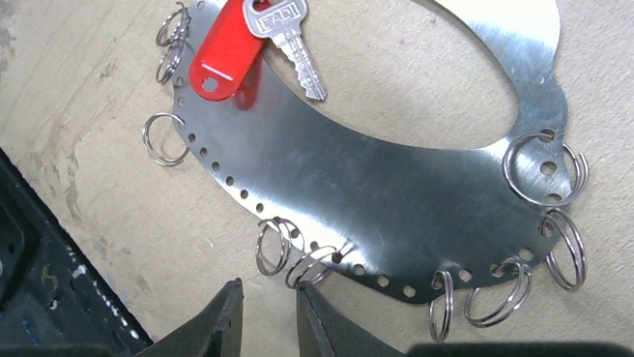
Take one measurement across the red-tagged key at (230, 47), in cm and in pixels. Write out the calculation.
Real size ≈ 2.1 cm
Edge pixels: (208, 34), (253, 61)
Size in the image = sqrt((253 - 208)^2 + (61 - 34)^2) = 52 px
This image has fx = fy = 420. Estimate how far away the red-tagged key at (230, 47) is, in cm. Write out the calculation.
Depth = focal length * real size / size in the image = 420 * 2.1 / 52 = 17.0 cm
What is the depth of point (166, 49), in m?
0.20
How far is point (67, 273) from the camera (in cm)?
24.0
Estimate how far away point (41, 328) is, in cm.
25.0
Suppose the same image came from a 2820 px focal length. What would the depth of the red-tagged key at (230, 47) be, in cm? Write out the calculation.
Depth = focal length * real size / size in the image = 2820 * 2.1 / 52 = 113.9 cm
